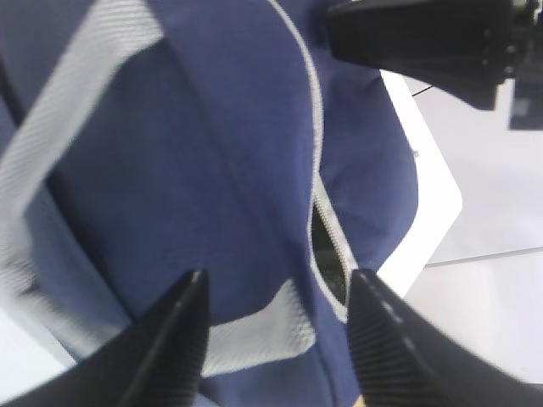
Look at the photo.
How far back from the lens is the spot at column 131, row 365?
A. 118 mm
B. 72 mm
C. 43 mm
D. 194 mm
B.
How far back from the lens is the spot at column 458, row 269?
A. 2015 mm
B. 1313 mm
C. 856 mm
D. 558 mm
C.
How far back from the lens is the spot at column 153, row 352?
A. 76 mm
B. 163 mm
A.
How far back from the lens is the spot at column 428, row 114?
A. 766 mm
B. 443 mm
A.
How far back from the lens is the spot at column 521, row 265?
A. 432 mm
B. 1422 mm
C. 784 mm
C.
